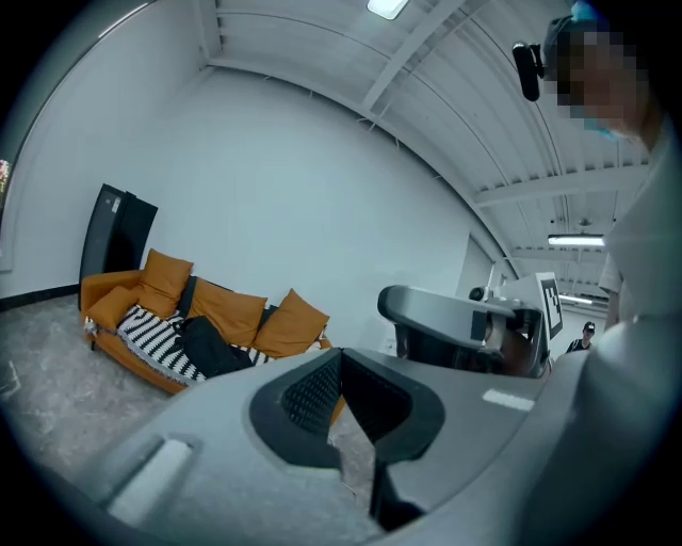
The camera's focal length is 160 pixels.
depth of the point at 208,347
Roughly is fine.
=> 0.6 m
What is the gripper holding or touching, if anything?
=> Nothing that can be seen
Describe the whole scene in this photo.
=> A wide, round fisheye view shows a room with pale walls, a grey floor and a white beamed ceiling with lights. An orange sofa with cushions, a black-and-white patterned cover and a dark cloth on it stands against the wall, next to a tall black object. Grey gripper equipment fills the foreground, and a person with a blurred face and a head-mounted device stands at the right, with another person further back.
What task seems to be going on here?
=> Unclear; perhaps tidying the sofa
